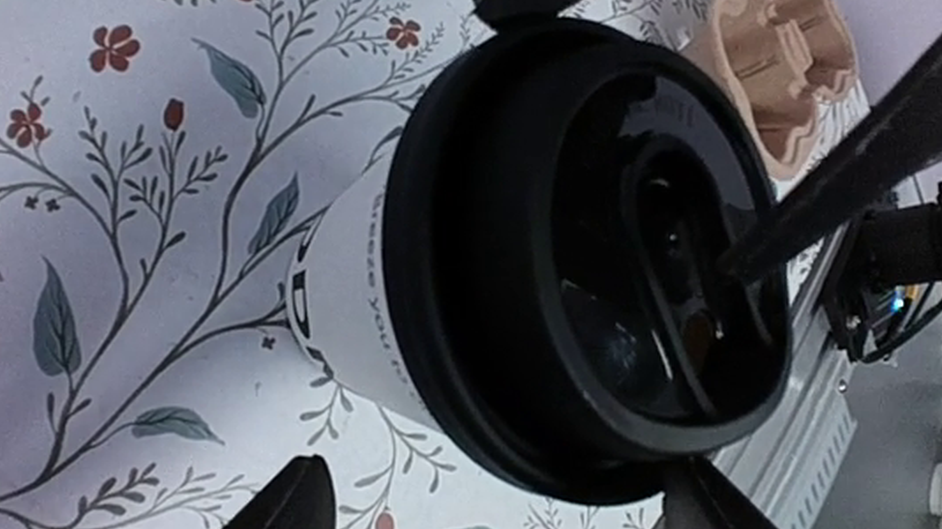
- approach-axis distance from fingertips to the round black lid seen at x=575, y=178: 1.5 cm.
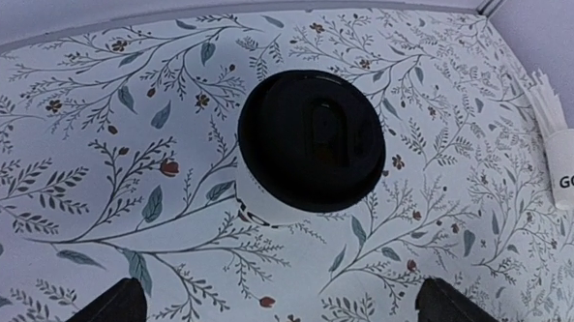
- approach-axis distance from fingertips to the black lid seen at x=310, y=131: 9.3 cm.
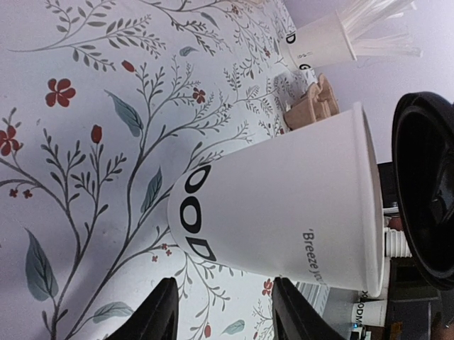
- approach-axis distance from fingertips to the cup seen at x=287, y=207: 0.6 cm.
